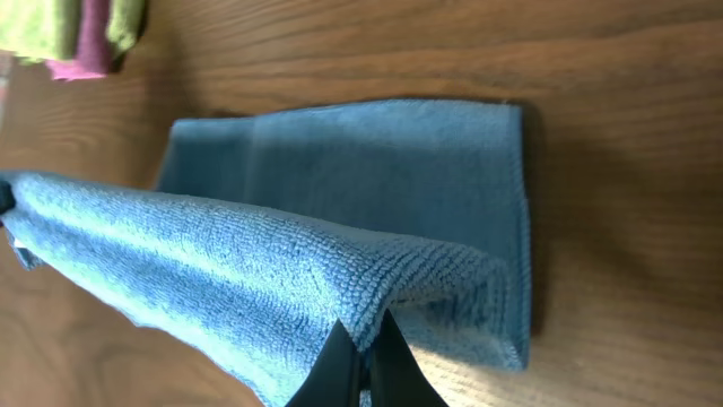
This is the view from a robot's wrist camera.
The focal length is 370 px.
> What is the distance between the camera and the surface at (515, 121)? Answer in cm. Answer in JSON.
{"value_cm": 15.0}
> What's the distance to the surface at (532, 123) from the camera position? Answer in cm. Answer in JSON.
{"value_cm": 14.9}
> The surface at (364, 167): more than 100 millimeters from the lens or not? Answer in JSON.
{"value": true}
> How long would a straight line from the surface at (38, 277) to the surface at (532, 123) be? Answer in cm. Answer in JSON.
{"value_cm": 59.1}
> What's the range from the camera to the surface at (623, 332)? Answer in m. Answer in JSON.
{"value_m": 0.123}
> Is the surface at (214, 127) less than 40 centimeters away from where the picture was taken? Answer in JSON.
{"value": true}
